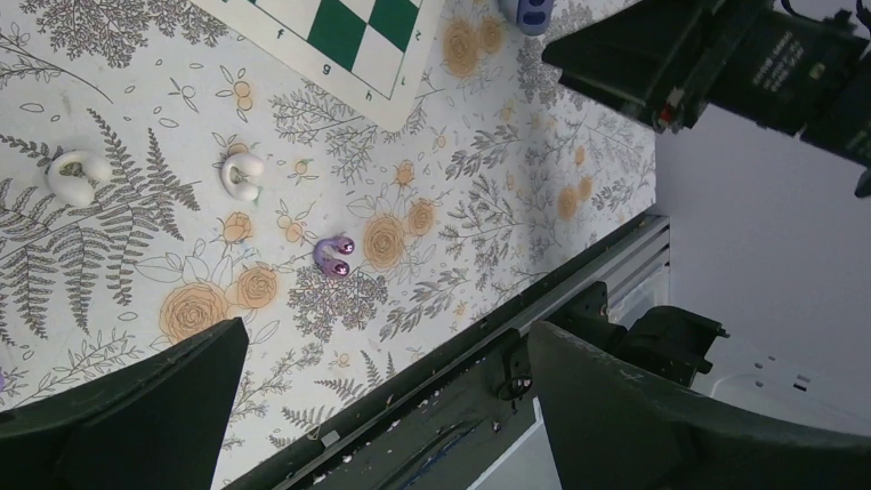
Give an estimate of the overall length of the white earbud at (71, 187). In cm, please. I'd guess 2.7cm.
